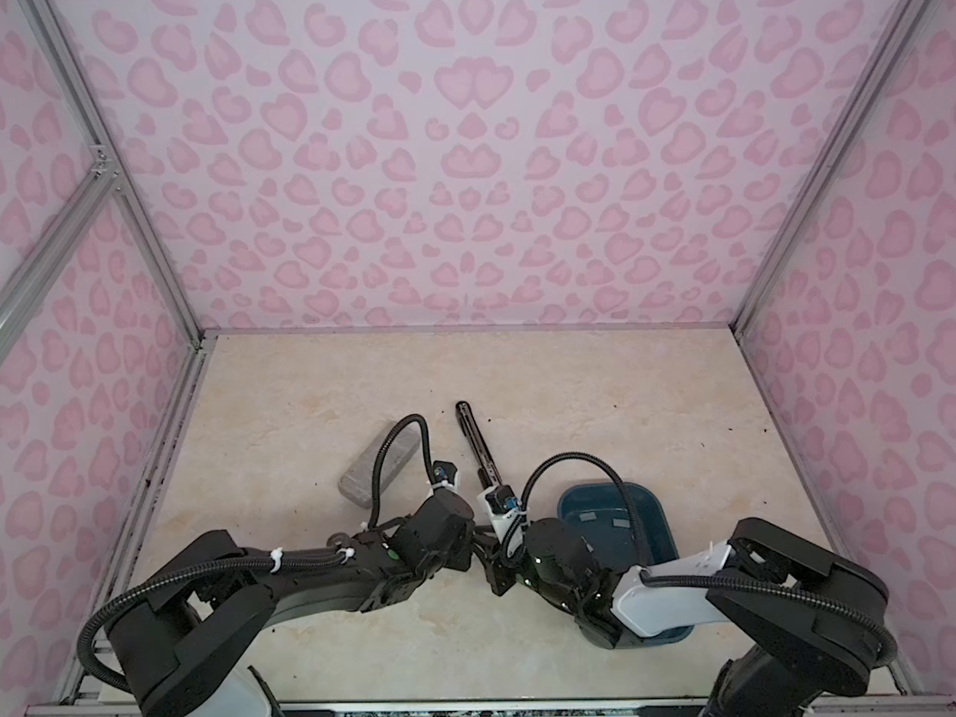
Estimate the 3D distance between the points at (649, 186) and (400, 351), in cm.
56.7
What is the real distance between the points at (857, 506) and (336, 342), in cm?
100.0
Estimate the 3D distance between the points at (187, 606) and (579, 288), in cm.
94.9
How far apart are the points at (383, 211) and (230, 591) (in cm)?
75.4
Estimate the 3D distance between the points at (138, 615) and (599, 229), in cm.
96.2
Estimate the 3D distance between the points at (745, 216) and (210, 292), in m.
1.06
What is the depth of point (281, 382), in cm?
115.0
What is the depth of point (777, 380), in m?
1.17
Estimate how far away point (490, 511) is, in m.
0.78
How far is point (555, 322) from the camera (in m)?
1.26
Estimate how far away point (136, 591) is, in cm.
41.6
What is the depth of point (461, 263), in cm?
114.8
